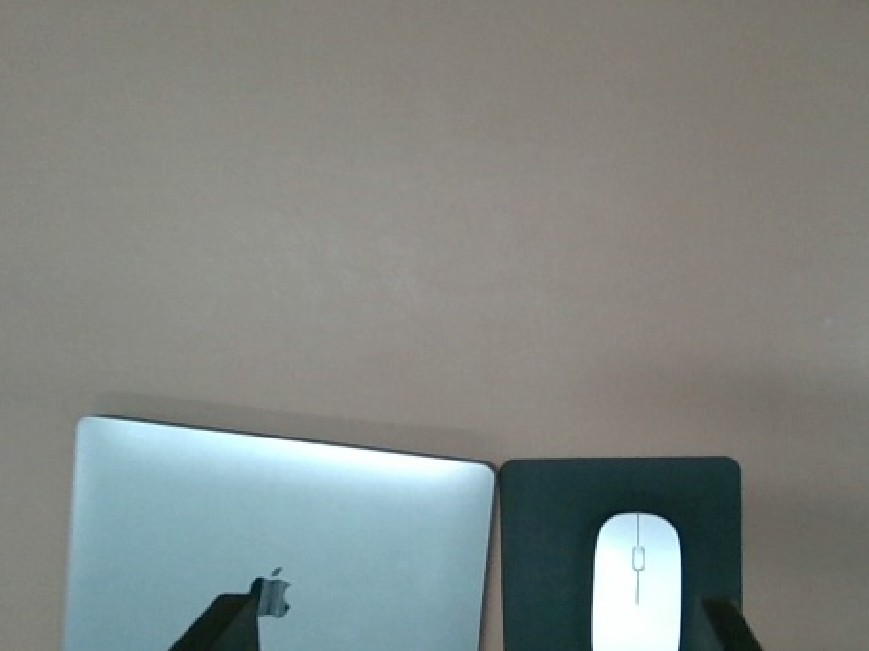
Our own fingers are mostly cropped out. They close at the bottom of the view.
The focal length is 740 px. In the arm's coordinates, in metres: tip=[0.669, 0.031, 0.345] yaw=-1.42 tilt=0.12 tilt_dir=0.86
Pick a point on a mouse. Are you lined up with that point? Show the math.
Mouse: pixel (638, 556)
Where the gripper would land: (549, 445)
Error right in the picture ≈ 0.059 m
Error up in the picture ≈ -0.072 m
Picture right, in the arm's axes = (cos(yaw), sin(yaw)) = (cos(-1.42), sin(-1.42)) = (0.150, -0.989)
Picture up, in the arm's axes = (-sin(yaw), cos(yaw)) = (0.989, 0.150)
Move = error right * picture right + error up * picture up = 0.059 * (0.150, -0.989) + (-0.072) * (0.989, 0.150) = (-0.062, -0.069) m
Goal = tip + move = (0.669, 0.031) + (-0.062, -0.069) = (0.607, -0.038) m
Distance to move = sqrt((-0.062)^2 + (-0.069)^2) = 0.093 m
Lined up (within 0.02 m)? 0.093 >= 0.02, so no
